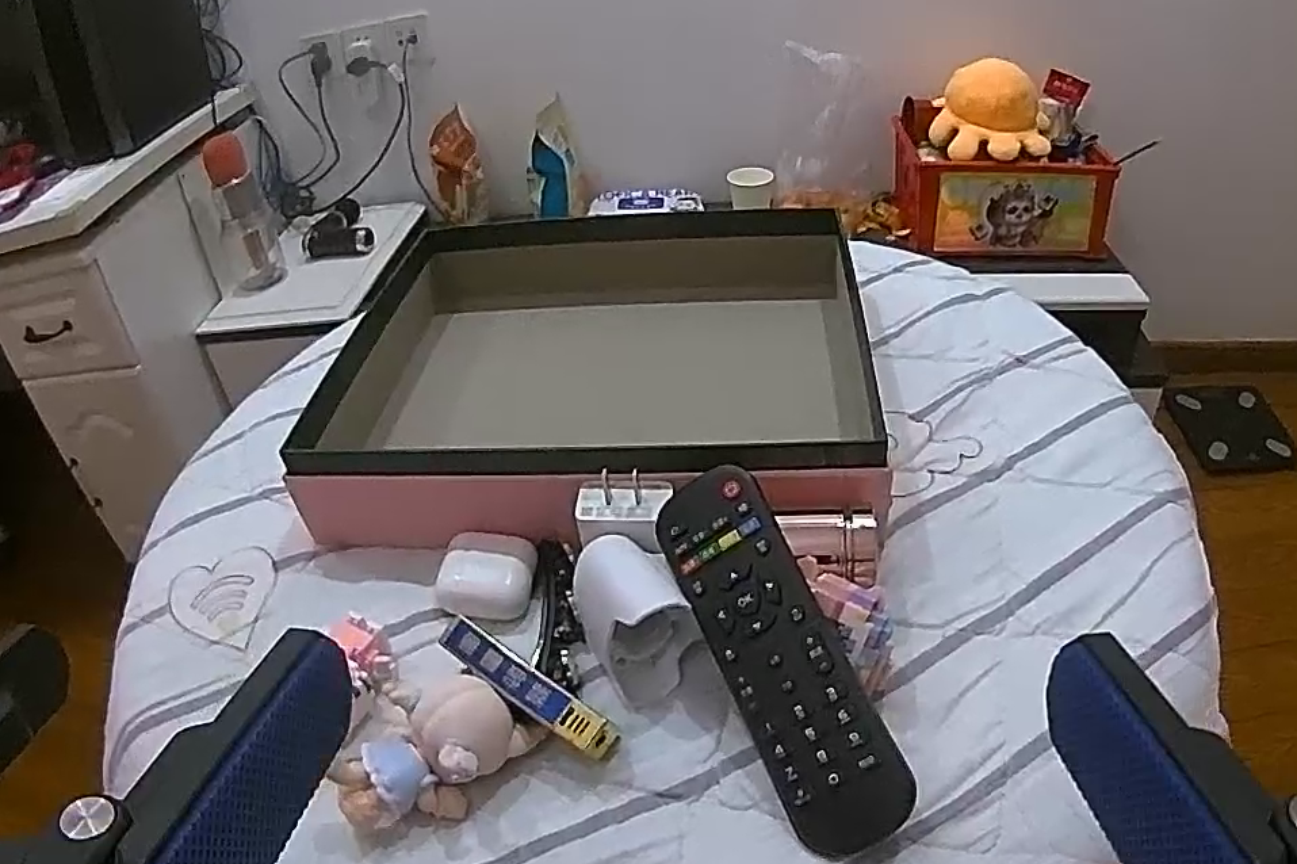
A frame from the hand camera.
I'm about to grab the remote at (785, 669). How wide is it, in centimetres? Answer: 4.4 centimetres
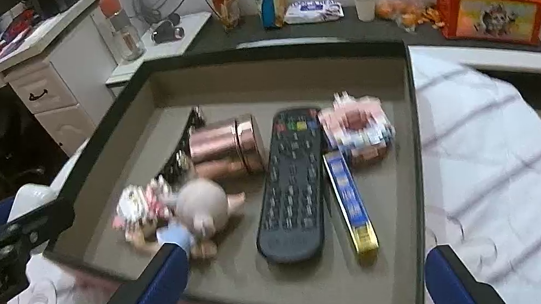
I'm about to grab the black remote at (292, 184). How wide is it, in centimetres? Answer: 4.5 centimetres
